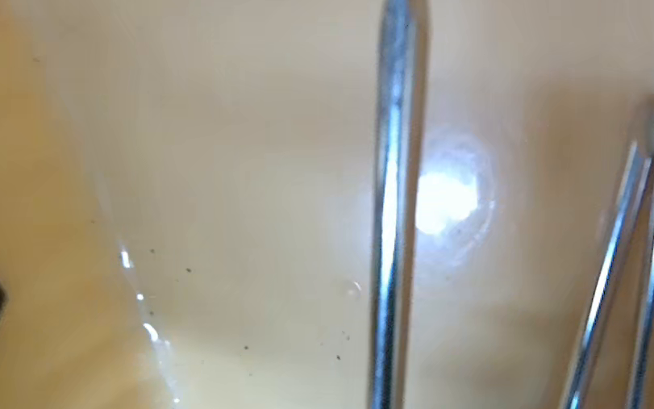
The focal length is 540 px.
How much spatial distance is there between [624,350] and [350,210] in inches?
2.49

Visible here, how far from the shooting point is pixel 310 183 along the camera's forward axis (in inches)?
4.84

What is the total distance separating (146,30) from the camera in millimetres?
132

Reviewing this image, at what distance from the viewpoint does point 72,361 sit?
0.14m

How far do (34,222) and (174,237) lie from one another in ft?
0.11

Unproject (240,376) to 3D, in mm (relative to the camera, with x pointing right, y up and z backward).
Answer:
(-24, -46, -151)

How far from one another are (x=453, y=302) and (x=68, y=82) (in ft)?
0.35

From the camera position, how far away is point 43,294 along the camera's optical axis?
0.14 m

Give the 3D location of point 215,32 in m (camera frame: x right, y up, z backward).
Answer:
(-0.023, 0.033, -0.123)

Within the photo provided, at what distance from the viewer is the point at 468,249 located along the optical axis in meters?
0.11

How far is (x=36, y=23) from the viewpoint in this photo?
0.14 metres

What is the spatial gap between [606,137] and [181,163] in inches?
3.70

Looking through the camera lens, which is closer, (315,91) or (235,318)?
(315,91)

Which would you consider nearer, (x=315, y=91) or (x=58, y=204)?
(x=315, y=91)

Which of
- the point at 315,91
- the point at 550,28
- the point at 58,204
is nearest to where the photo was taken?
the point at 550,28

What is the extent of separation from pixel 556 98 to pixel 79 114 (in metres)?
0.11

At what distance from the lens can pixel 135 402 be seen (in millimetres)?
157

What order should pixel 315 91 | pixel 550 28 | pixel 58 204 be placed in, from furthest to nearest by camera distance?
pixel 58 204 > pixel 315 91 > pixel 550 28

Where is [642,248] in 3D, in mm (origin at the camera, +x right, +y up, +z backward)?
(58, -8, -97)

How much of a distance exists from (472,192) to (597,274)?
0.092 ft

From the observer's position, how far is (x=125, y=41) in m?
0.14

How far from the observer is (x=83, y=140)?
14.8 cm

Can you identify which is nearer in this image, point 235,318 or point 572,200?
point 572,200
